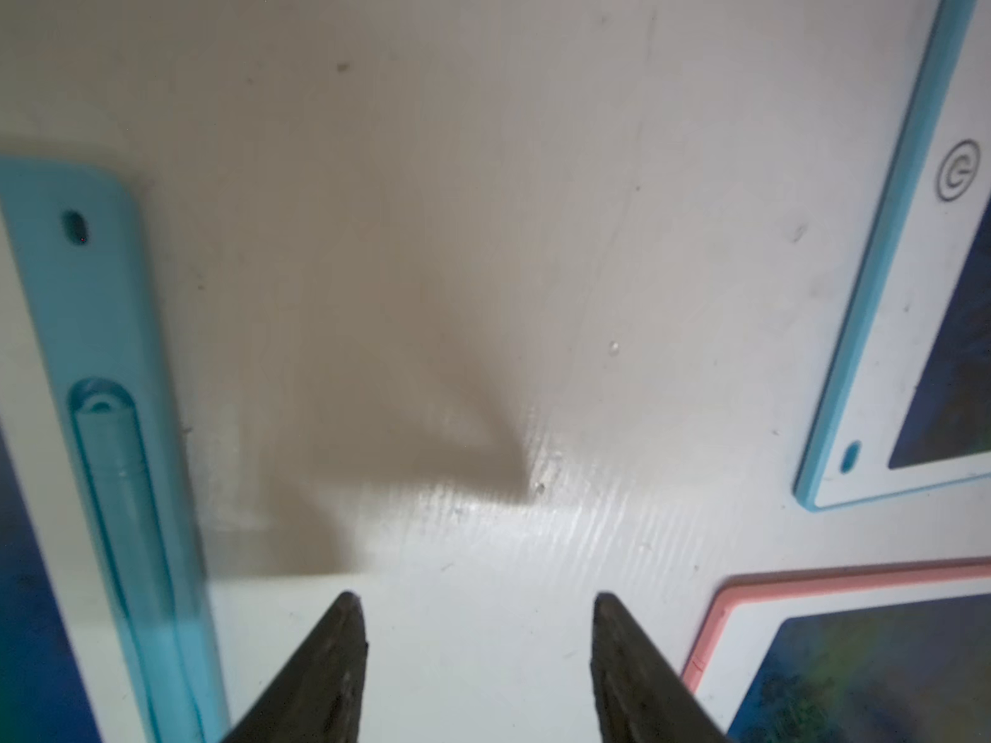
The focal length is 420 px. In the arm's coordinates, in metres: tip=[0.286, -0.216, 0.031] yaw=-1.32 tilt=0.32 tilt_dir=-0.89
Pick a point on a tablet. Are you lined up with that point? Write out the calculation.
Tablet: at (924, 660)
Where the gripper would land: (456, 552)
Error right in the image ≈ 0.227 m
Error up in the image ≈ -0.108 m
Image right, in the arm's axes = (cos(yaw), sin(yaw)) = (cos(-1.32), sin(-1.32)) = (0.248, -0.969)
Image up, in the arm's axes = (-sin(yaw), cos(yaw)) = (0.969, 0.248)
Move = error right · image right + error up · image up = 0.227 · (0.248, -0.969) + (-0.108) · (0.969, 0.248) = (-0.048, -0.247) m
New position = tip + move = (0.286, -0.216) + (-0.048, -0.247) = (0.238, -0.463) m
Length of the move = √((-0.048)² + (-0.247)²) = 0.252 m
Lined up (within 0.02 m)? 0.252 ≥ 0.02, so no
